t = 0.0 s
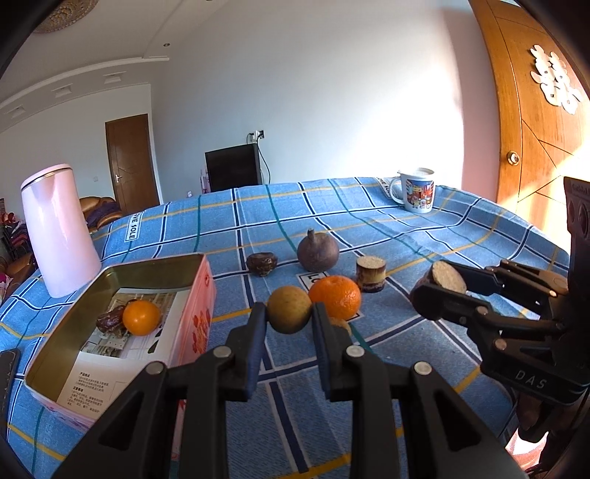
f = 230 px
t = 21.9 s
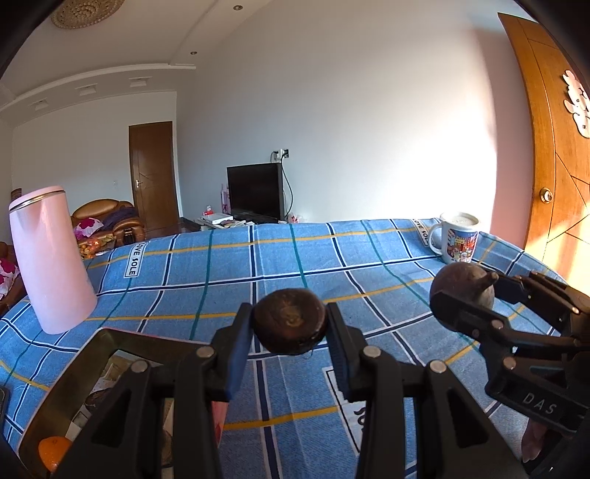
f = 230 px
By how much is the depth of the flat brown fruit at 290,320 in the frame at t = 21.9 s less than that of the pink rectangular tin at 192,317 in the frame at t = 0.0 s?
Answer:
2.1 inches
